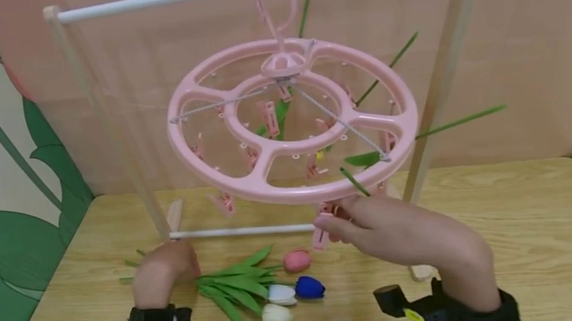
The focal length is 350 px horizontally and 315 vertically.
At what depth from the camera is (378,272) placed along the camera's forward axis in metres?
0.59

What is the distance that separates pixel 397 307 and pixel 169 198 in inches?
21.63

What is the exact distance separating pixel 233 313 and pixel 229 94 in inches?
14.10

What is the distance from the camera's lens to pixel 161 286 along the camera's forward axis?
1.313ft

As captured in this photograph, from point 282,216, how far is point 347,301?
20.9 centimetres

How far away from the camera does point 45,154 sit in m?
0.62

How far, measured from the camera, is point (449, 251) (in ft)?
0.95

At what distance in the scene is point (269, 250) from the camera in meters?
0.61

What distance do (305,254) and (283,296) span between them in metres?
0.09

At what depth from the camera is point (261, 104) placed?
1.674 feet

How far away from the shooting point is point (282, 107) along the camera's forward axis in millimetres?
582

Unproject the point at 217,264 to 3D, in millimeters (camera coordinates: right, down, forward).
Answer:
(-119, 205, 594)

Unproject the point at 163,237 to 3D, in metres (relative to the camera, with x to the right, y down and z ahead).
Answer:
(-0.231, 0.160, 0.623)

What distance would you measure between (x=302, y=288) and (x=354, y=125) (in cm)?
28.6

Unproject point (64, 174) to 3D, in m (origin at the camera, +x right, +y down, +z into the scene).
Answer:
(-0.467, 0.030, 0.676)

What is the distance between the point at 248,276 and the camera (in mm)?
536

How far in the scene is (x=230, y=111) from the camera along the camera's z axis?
0.43 m
